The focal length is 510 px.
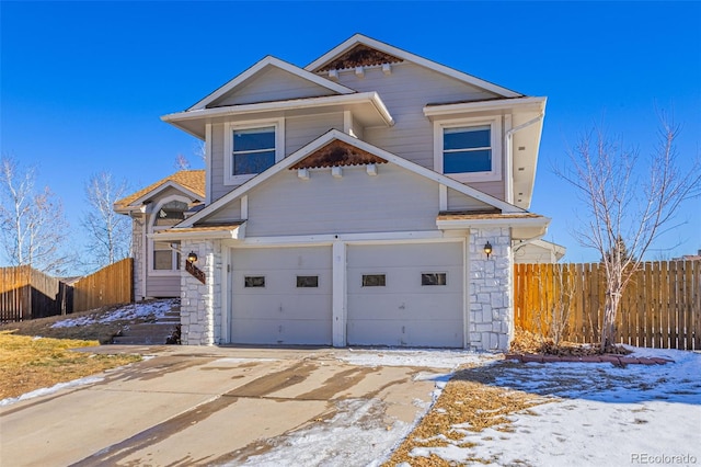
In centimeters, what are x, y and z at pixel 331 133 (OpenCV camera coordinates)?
(-40, -208, 1061)

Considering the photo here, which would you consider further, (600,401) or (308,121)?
(308,121)

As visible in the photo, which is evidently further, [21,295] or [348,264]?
[21,295]

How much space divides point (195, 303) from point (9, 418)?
198 inches

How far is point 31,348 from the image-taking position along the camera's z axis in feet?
35.8

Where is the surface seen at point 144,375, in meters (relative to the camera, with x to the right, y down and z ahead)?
(-3.24, 2.23, 8.03)

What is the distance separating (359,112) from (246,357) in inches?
244

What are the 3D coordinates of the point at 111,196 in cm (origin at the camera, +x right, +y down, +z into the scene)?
(-1448, -222, 3097)

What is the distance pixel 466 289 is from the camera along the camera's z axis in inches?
390

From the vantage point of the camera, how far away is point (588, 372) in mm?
7531

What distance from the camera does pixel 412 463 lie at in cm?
417

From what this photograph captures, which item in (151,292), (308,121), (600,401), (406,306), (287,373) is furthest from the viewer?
(151,292)

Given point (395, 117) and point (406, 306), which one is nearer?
point (406, 306)

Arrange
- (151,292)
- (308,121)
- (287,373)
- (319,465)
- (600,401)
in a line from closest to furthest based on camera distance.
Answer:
1. (319,465)
2. (600,401)
3. (287,373)
4. (308,121)
5. (151,292)

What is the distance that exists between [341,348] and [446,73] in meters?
7.03

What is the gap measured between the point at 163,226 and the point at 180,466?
43.1ft

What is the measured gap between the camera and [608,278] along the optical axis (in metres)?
9.79

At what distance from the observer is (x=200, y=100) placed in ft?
42.2

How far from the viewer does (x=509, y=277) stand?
31.8 ft

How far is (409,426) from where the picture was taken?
5.16 meters

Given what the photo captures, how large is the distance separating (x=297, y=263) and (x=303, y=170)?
1.98 m

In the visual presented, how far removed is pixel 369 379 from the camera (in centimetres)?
734

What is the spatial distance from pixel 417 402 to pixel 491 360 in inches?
120
